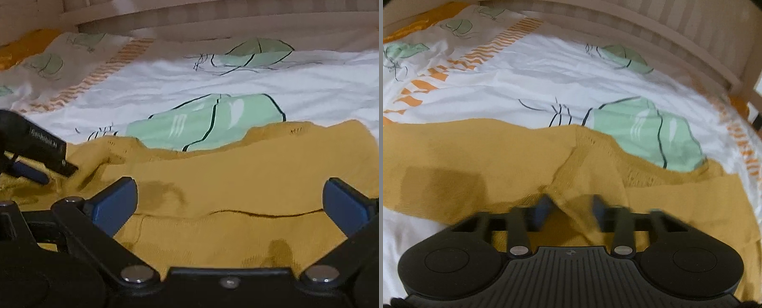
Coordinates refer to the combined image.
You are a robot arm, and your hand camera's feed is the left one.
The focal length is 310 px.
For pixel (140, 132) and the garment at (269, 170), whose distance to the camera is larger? Pixel (140, 132).
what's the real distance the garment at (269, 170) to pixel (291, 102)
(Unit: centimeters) Approx. 18.4 cm.
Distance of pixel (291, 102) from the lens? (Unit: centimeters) Approx. 41.4 cm.
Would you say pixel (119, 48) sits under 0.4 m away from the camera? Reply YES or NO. NO.
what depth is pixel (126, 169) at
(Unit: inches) Approx. 13.3 in.
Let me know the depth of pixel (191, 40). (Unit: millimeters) Approx. 1102 mm.
